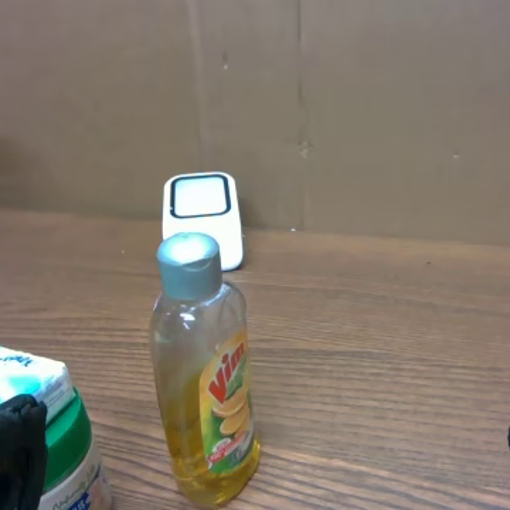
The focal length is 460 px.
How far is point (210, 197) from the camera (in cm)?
56.3
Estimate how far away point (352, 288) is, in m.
0.506
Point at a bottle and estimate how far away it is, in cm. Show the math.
Position in the image: (200, 346)
Edges: (154, 373), (249, 364)
Size in pixels = sqrt((249 - 154)**2 + (373 - 364)**2) = 95 px
Real size ~ 5.1 cm
Distance = focal length * real size / size in pixels = 460 * 5.1 / 95 = 24.7 cm
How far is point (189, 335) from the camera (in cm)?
23.2
